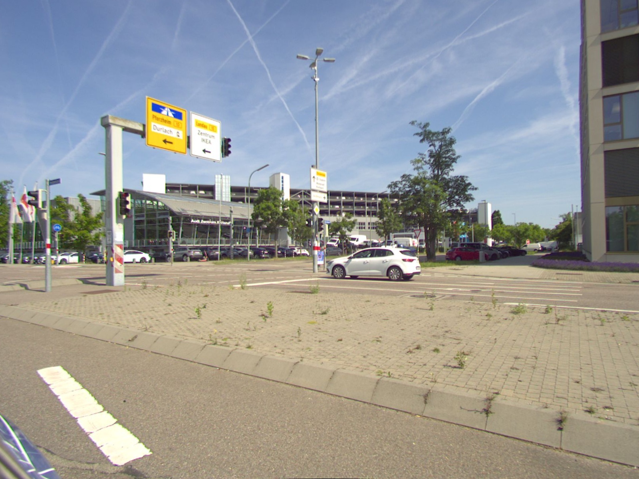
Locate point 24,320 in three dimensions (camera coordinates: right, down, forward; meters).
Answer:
(-5.68, 1.52, 7.85)

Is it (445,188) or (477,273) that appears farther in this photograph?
(445,188)

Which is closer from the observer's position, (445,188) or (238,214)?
(445,188)

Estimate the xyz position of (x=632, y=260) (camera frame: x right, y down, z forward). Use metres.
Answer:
(19.58, 1.27, 24.40)

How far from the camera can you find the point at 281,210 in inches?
1754

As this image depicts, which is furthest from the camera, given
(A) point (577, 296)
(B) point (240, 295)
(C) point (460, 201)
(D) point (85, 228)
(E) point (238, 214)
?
(E) point (238, 214)

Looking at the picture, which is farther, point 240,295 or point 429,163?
point 429,163

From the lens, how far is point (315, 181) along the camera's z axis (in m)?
23.8

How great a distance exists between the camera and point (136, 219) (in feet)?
218

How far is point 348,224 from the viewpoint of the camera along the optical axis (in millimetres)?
52544

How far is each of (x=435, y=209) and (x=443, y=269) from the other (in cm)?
1593

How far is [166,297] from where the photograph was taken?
32.1 feet

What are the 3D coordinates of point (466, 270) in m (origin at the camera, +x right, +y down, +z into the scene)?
(9.72, 2.00, 26.05)

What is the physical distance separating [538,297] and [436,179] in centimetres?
2394

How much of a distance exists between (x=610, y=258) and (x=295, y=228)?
116 feet

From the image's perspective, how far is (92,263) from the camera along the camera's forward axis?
133 feet

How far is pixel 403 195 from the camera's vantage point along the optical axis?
34.1m

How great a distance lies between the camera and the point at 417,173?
1254 inches

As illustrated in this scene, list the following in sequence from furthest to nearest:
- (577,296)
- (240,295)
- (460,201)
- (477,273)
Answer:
1. (460,201)
2. (477,273)
3. (577,296)
4. (240,295)

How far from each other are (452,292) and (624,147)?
2144 centimetres

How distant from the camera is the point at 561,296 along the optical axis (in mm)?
10380

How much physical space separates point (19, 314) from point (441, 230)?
29.2 meters

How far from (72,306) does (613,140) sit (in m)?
30.4
